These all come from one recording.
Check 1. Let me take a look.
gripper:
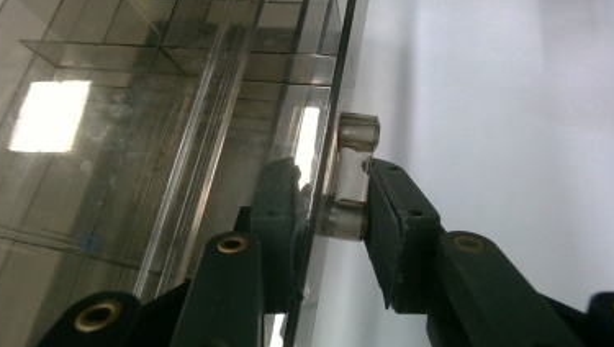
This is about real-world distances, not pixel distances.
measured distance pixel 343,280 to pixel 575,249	0.105 m
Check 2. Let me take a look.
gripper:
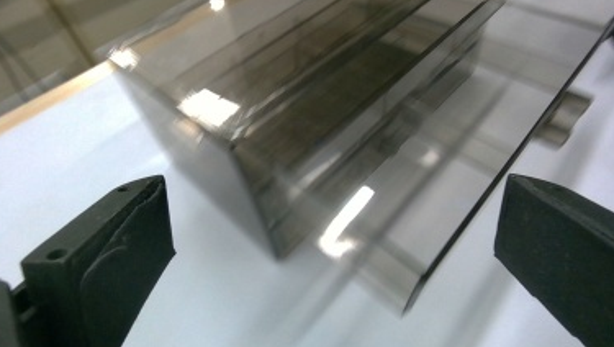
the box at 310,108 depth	0.176 m
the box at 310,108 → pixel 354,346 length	0.125 m
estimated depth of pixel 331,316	0.198 m
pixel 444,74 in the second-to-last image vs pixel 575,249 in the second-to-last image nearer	pixel 575,249 in the second-to-last image
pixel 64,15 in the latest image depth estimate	1.152 m
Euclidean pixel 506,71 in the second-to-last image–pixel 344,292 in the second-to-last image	0.145 m
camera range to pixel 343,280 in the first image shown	0.172 m
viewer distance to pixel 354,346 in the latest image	0.187 m
